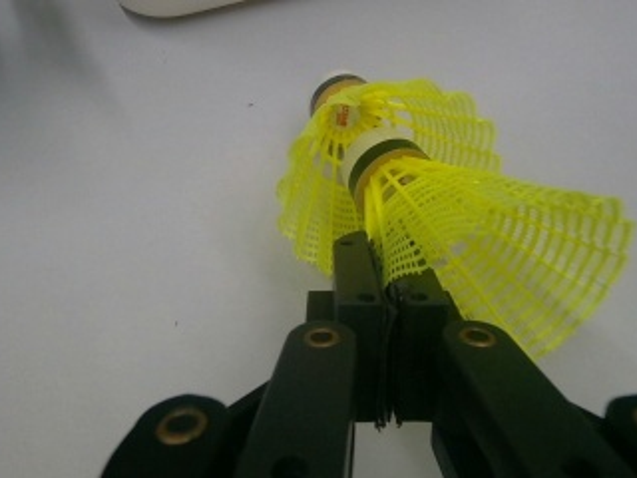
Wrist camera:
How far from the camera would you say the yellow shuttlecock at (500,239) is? 13.3cm
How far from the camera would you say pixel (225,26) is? 22.5cm
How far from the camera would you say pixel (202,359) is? 12.7cm
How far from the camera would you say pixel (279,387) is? 6.0cm
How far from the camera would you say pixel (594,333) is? 12.9cm
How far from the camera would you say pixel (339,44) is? 21.6cm
